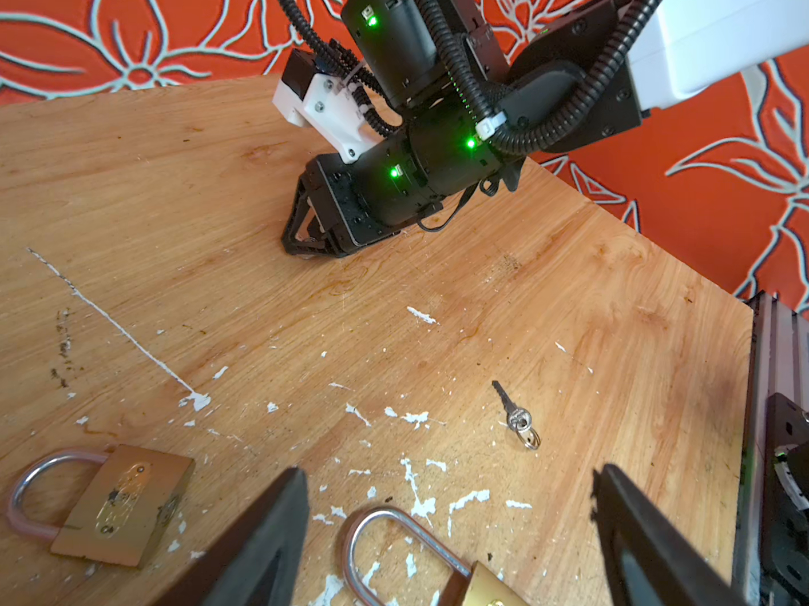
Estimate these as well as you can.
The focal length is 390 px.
<question>Splitting the image with a vertical line between the padlock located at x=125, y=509 and the small silver key located at x=517, y=413, is the padlock in the left or right part? Format: JSON</question>
<answer>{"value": "left"}</answer>
<question>A curtain drawn across the picture starting from the right side would cover which first, the small silver key located at x=517, y=413 or the padlock? Format: JSON</question>
<answer>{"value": "the small silver key"}</answer>
<question>If the padlock is ranked as more distant from the camera than the small silver key located at x=517, y=413, is that ranking wrong or correct? Format: JSON</question>
<answer>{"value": "wrong"}</answer>
